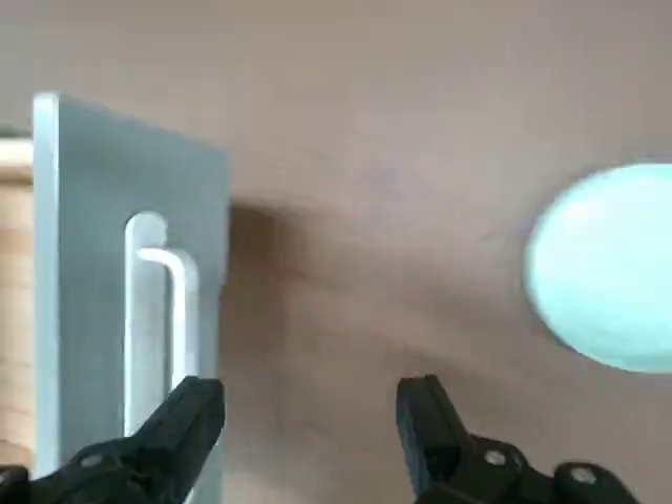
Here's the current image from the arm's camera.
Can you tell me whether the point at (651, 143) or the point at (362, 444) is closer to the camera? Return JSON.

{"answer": "point at (651, 143)"}

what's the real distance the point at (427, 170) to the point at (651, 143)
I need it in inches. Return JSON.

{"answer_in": 7.8}

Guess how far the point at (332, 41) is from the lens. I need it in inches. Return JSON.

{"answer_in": 17.6}

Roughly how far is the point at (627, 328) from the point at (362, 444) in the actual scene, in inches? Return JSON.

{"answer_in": 11.8}

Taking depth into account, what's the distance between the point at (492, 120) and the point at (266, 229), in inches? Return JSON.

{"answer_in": 10.9}

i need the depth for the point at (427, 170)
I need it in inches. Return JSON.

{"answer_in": 16.7}

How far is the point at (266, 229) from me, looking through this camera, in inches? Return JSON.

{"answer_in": 19.3}

